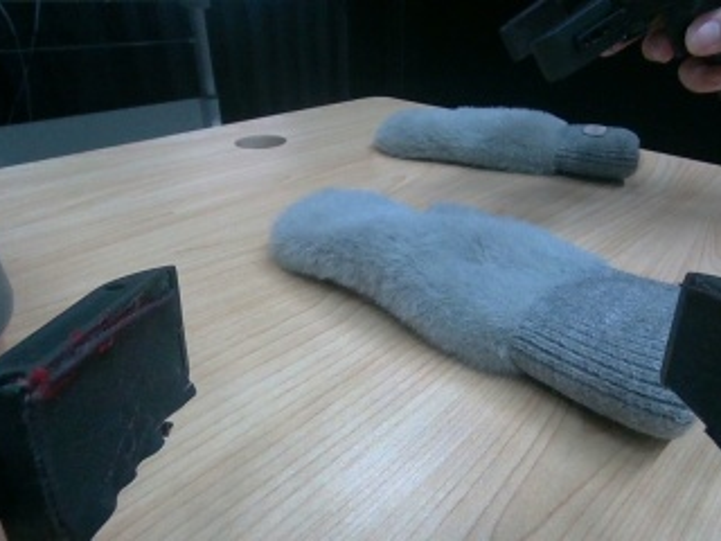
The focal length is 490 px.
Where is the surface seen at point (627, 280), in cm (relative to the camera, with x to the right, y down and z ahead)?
(10.4, 0.4, 18.5)

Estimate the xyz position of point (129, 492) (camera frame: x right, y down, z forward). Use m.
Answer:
(-0.070, 0.067, 0.149)

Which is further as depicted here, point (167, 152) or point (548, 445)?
point (167, 152)

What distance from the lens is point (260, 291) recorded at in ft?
0.815

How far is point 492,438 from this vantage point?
16.6cm

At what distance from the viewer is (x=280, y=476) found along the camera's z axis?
154mm

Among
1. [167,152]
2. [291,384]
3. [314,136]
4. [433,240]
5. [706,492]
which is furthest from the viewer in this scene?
[314,136]

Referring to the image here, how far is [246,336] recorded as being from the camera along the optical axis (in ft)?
0.711

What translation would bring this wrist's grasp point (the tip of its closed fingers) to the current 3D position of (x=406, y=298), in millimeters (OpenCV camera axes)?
(6, 4, 96)

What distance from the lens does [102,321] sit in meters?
0.067

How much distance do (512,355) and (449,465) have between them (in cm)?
5.2

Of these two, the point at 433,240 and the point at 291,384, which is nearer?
the point at 291,384

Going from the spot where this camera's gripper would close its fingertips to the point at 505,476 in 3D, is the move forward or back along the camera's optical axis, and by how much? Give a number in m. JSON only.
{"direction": "forward", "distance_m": 0.039}

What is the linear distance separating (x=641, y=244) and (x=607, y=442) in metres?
0.169

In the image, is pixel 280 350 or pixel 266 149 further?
pixel 266 149

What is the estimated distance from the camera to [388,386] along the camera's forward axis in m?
0.188

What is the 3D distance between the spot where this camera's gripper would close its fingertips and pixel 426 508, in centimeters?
7.0

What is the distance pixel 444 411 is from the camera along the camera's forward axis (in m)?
0.177

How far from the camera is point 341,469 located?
156 mm

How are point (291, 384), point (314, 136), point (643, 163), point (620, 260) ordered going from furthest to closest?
point (314, 136) > point (643, 163) > point (620, 260) > point (291, 384)

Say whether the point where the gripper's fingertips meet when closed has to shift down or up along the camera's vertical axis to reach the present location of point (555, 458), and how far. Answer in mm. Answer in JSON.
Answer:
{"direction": "down", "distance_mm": 54}

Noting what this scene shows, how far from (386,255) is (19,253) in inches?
8.59

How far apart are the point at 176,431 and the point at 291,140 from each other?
36.7cm

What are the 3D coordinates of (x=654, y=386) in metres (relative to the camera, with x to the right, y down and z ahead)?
(0.090, 0.036, 0.146)

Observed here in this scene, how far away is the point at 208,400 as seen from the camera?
0.184 metres

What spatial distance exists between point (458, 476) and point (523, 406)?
41mm

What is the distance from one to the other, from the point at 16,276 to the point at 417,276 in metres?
0.215
